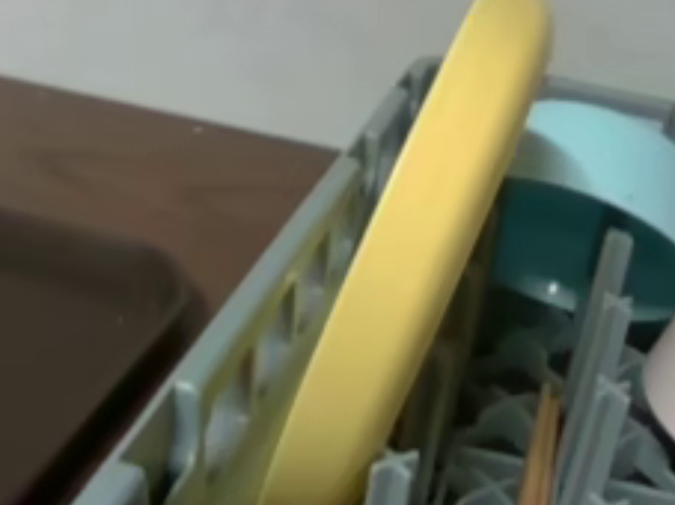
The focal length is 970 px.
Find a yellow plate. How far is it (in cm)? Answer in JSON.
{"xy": [456, 152], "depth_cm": 23.1}
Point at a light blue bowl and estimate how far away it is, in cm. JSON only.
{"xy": [602, 176], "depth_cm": 35.4}
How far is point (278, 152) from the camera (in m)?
0.613
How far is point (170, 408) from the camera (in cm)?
23.6
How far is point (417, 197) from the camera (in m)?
0.228
